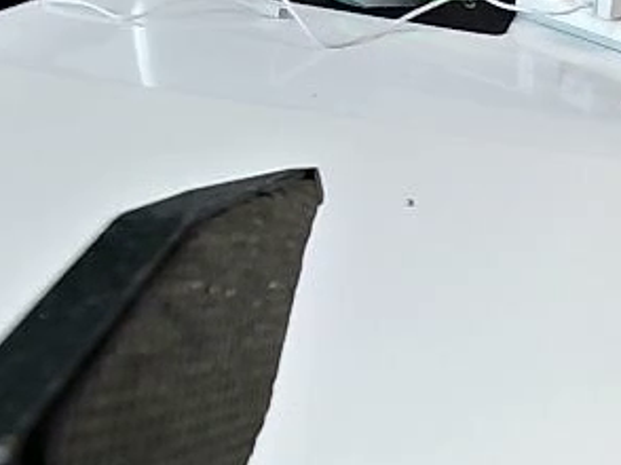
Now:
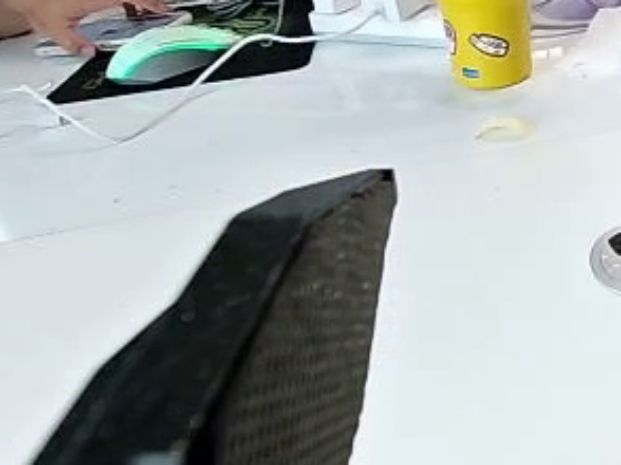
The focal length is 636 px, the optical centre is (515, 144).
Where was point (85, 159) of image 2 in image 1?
[293, 51]
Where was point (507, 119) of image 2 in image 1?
out of view
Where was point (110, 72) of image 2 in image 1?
out of view
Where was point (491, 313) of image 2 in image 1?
out of view
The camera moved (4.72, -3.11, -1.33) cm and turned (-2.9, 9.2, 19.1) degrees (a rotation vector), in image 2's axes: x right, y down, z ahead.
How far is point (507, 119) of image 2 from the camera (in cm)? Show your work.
Match in image 1: out of view, so can't triangulate
Depth by eye ≈ 43.9 cm
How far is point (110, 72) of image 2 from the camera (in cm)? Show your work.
Match in image 1: out of view, so can't triangulate
Depth by eye ≈ 55.5 cm
